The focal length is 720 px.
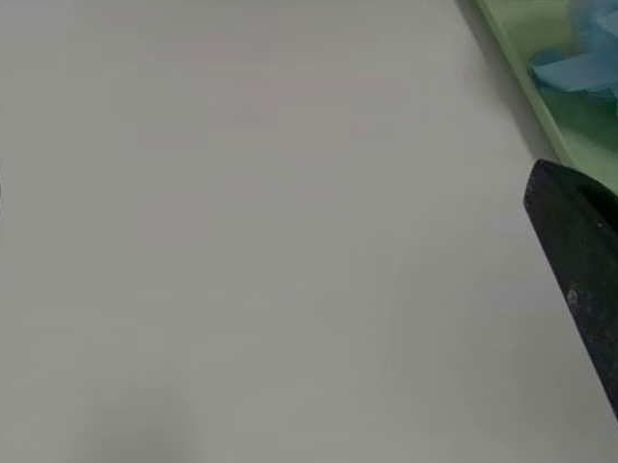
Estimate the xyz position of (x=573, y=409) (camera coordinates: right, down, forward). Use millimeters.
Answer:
(101, 69, 297)

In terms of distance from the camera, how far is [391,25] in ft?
1.454

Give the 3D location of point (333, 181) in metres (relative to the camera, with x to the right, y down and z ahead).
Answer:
(0.011, -0.025, 0.364)

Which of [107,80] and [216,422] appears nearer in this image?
[216,422]

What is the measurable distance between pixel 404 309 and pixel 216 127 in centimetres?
14.3

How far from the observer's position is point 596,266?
0.111 metres

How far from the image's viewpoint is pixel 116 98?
15.52 inches

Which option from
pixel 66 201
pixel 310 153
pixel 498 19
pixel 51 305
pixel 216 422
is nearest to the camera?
pixel 216 422

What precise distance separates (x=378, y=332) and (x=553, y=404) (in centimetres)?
7.2

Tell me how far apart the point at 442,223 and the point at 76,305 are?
175 millimetres

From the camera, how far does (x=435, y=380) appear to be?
301mm

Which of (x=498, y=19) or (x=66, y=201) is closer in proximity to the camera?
(x=66, y=201)

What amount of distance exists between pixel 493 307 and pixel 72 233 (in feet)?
0.643

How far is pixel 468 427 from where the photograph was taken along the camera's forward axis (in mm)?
290

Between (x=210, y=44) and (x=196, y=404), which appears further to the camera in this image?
(x=210, y=44)

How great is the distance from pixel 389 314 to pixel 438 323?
0.020 metres

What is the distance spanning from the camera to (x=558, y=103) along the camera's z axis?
1.317 ft

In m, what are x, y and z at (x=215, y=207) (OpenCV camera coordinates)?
(-0.047, -0.012, 0.350)

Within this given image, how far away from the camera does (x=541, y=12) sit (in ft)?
1.485

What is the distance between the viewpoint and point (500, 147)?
1.255ft

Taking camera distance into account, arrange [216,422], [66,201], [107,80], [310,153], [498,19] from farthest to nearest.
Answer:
[498,19] → [107,80] → [310,153] → [66,201] → [216,422]

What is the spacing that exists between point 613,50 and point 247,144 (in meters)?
0.180

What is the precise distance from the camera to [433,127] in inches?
15.34
